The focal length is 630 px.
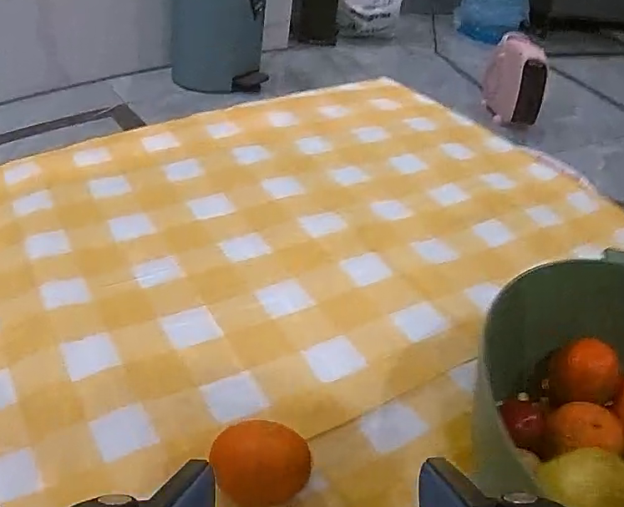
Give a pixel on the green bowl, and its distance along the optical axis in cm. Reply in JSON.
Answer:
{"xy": [604, 311], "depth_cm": 32.7}

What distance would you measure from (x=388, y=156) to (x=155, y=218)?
0.221 m

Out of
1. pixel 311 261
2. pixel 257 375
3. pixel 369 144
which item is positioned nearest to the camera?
pixel 257 375

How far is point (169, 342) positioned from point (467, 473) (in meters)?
0.179

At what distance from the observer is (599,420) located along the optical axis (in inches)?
11.04

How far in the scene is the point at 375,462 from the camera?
0.965ft

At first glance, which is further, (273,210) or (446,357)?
(273,210)

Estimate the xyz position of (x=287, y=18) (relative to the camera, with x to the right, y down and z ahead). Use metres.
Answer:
(-0.077, -0.755, 1.899)

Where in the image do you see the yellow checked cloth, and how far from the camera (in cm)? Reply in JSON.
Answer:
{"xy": [61, 286], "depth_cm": 37.2}

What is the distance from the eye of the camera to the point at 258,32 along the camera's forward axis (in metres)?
1.614

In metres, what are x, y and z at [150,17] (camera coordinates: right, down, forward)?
(-0.448, -0.670, 1.627)

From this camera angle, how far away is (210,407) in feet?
1.027

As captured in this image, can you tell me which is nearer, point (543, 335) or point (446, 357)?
point (543, 335)

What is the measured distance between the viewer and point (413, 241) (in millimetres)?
448

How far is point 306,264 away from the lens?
1.363 ft

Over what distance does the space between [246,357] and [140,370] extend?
0.197ft

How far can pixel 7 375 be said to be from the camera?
31.2cm

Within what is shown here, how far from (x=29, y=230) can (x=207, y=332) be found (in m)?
0.166

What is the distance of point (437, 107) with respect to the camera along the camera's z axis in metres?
0.654
